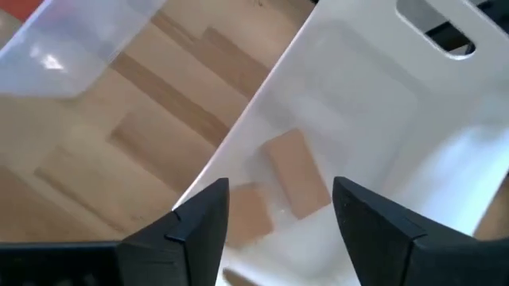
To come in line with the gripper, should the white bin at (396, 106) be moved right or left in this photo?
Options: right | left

left

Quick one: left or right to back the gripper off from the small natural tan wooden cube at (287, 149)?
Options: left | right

left

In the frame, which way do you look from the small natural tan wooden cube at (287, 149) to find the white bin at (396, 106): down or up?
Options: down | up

up

